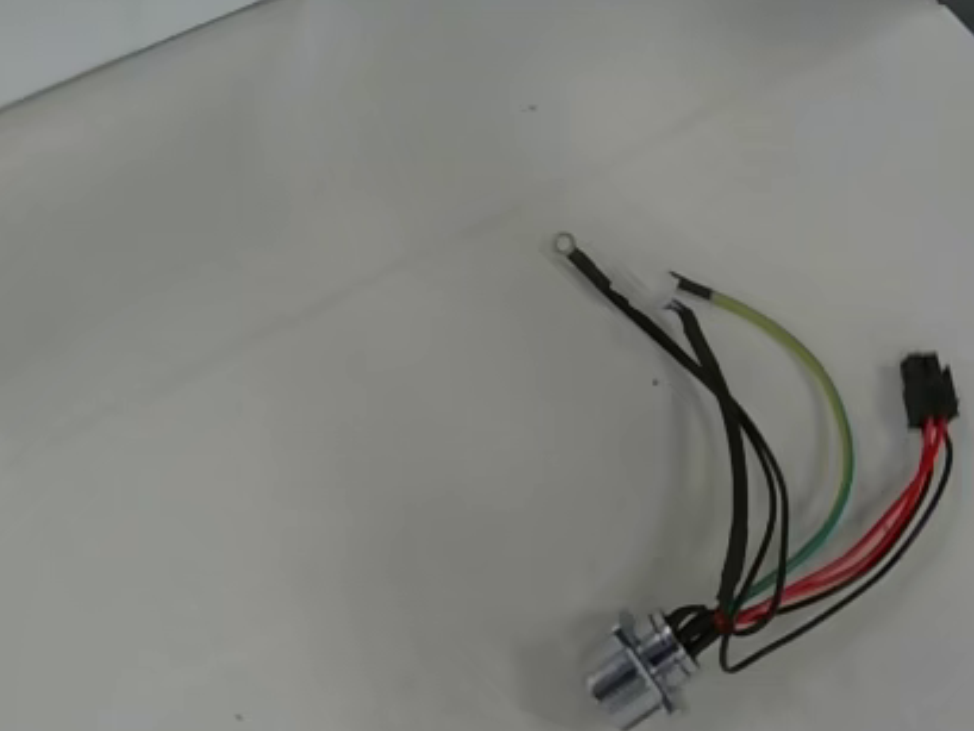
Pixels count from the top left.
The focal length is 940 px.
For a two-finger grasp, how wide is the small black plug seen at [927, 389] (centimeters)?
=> 1.9 cm
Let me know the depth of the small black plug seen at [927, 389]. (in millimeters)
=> 336 mm
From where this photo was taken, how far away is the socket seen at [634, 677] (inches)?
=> 11.4 in
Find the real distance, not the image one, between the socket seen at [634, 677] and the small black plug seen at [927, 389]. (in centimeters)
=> 15.0 cm
